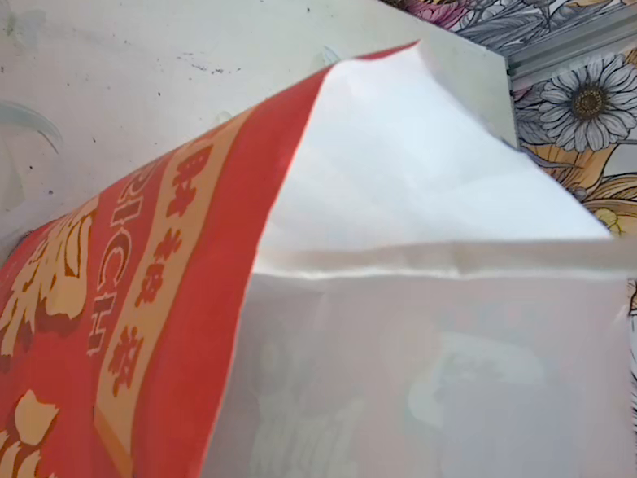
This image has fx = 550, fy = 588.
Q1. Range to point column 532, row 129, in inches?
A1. 37.5 in

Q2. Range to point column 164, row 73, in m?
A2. 0.416 m

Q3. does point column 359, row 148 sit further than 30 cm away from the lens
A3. no

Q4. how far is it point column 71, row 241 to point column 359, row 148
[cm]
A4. 9.0 cm

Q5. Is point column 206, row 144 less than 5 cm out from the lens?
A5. no

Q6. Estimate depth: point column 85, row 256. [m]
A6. 0.141 m

